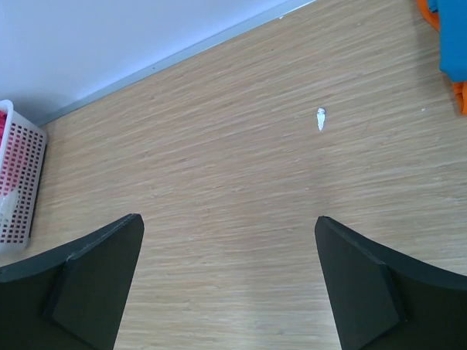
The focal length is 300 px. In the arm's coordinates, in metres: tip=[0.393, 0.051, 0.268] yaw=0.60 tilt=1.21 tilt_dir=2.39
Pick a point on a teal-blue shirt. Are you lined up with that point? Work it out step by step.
Teal-blue shirt: pixel (459, 39)
Going straight down, the gripper lands at: (332, 251)
Offset right in the picture ≈ 0.145 m
Offset up in the picture ≈ 0.185 m
Picture right, in the arm's axes = (cos(yaw), sin(yaw)) = (cos(0.60), sin(0.60)) = (0.825, 0.565)
Picture up, in the arm's axes = (-sin(yaw), cos(yaw)) = (-0.565, 0.825)
Move = offset right × picture right + offset up × picture up = 0.145 × (0.825, 0.565) + 0.185 × (-0.565, 0.825) = (0.015, 0.235) m
Target = tip + move = (0.393, 0.051) + (0.015, 0.235) = (0.408, 0.286) m
Distance to move = √(0.015² + 0.235²) = 0.235 m
Lined up (within 0.02 m)? 0.235 ≥ 0.02, so no
